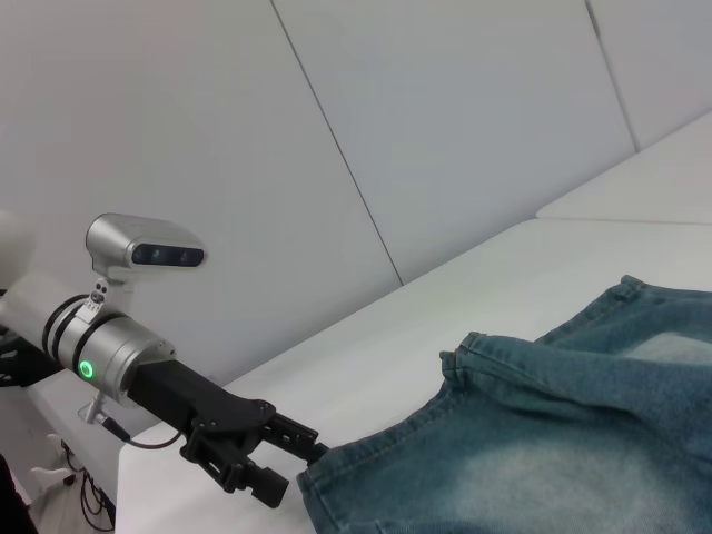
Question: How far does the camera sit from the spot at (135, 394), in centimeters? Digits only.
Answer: 48.6

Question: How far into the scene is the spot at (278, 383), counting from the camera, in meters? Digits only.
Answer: 0.749

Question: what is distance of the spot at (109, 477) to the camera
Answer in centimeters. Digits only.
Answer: 81.5

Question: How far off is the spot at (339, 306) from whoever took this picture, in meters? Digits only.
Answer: 0.889

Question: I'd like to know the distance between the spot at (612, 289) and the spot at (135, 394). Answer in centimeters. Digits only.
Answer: 38.9

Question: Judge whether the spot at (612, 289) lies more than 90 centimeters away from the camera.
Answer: no

